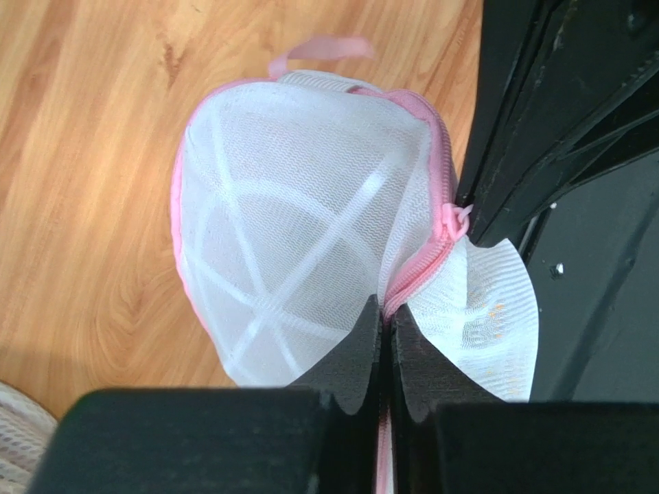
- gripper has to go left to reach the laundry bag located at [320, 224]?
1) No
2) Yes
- 2
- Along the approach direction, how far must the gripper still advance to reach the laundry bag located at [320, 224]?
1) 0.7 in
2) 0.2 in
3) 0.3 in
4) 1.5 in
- 1
